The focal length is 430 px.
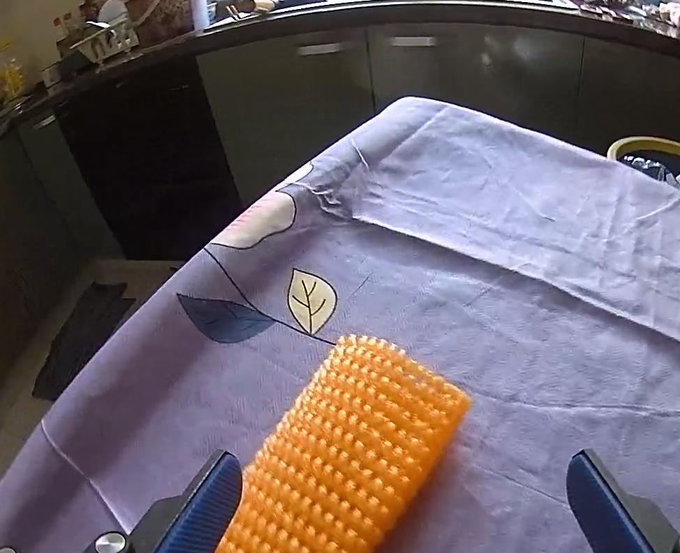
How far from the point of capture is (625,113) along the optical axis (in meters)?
0.660

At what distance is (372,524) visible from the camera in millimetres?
135

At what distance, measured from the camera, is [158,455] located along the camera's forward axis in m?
0.196

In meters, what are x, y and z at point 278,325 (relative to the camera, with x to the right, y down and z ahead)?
(-0.036, 0.028, 0.247)

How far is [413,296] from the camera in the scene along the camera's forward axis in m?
0.245

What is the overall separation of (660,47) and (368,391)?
82.6cm

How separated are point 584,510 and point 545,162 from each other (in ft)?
1.048

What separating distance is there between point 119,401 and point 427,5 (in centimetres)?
77.3

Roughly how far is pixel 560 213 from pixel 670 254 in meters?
0.088

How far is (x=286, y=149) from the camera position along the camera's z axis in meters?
0.991

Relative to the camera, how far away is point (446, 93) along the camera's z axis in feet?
2.557

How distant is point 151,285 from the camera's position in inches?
58.54

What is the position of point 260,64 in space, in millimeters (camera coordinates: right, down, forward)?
(-184, -463, 842)

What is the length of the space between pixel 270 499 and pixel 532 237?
0.749 feet

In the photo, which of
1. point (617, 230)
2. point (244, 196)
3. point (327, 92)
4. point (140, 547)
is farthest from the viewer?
point (244, 196)

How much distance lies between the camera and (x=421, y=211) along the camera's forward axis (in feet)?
0.987

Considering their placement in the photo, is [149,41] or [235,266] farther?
[149,41]

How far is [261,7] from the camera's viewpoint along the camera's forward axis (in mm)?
806

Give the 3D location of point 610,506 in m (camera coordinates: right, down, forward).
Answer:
(0.058, 0.048, 0.069)

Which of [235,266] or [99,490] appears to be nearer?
[99,490]

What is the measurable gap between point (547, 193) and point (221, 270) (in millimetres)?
243

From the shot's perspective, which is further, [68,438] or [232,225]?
[232,225]

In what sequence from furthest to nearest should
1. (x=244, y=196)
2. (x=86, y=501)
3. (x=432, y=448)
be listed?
1. (x=244, y=196)
2. (x=86, y=501)
3. (x=432, y=448)
